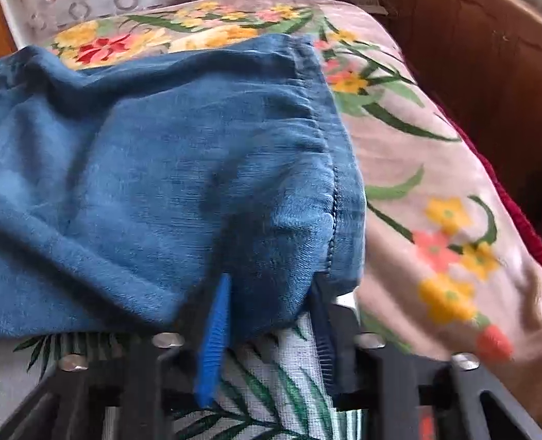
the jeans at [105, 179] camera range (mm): 150
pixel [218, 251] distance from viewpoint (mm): 130
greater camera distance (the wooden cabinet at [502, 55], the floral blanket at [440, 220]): wooden cabinet
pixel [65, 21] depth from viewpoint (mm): 1392
